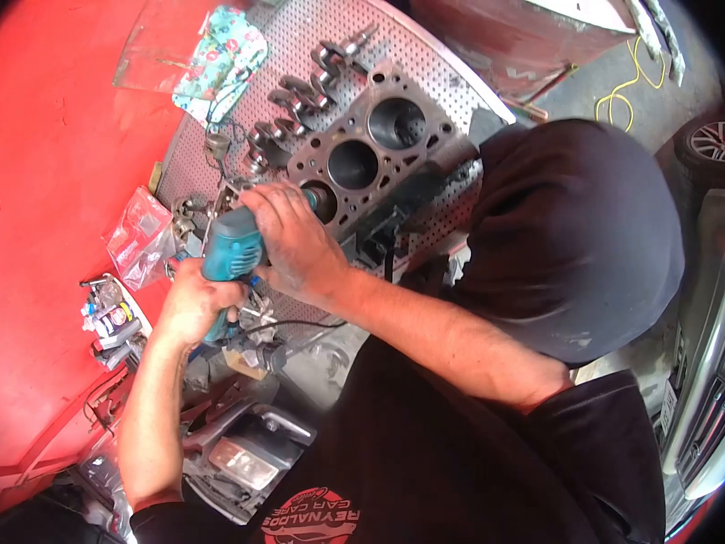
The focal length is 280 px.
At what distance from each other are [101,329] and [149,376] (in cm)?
89.6

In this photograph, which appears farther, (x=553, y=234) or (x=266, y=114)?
(x=266, y=114)

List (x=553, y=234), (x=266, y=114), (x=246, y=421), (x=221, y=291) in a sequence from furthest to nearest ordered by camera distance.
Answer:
(x=246, y=421), (x=266, y=114), (x=221, y=291), (x=553, y=234)

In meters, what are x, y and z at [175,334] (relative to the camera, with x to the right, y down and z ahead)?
(-0.177, 0.058, 0.216)

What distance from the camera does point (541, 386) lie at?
18.3cm

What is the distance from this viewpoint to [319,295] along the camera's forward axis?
0.282 metres

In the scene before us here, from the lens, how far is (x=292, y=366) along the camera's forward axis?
7.597 ft

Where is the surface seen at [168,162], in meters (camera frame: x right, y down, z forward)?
(-0.654, -0.385, 0.728)

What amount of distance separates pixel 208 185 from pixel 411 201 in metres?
0.628

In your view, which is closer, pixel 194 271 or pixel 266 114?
pixel 194 271

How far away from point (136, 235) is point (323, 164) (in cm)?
89.6

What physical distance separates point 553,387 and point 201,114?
92.8 cm

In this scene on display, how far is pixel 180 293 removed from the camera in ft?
0.752

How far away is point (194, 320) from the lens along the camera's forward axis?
8.81 inches

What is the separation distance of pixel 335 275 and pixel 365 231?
301 millimetres

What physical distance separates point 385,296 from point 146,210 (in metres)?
0.955

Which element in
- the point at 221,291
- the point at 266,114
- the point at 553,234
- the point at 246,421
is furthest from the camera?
the point at 246,421

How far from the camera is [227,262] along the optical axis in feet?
0.794

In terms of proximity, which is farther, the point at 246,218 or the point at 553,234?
the point at 246,218

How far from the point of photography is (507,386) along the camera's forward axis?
198 millimetres

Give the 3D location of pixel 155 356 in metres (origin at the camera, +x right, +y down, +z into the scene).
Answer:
(-0.196, 0.080, 0.202)

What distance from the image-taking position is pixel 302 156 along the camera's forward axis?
366 mm

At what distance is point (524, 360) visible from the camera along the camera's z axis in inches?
7.81
